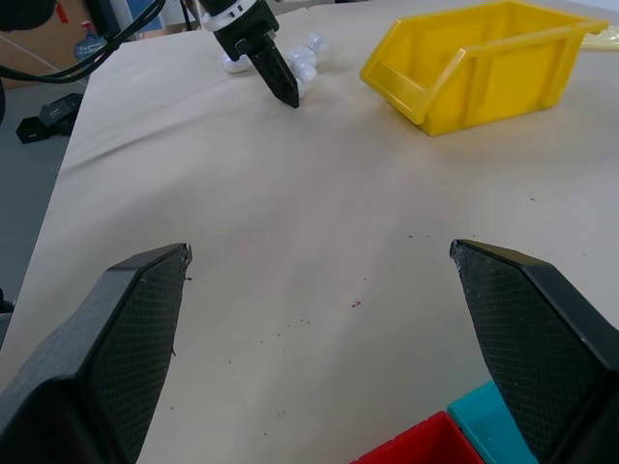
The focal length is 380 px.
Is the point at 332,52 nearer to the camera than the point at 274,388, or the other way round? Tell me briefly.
Pretty sure it's the point at 274,388.
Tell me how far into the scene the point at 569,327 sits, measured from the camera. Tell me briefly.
I'd estimate 6.2 cm.
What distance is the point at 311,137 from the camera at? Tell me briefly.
Roughly 37.1 cm from the viewpoint.
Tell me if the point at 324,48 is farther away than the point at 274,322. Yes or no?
yes
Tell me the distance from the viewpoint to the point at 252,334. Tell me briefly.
Around 21.2 cm.
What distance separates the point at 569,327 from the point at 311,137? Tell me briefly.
It comes to 32.9 cm.
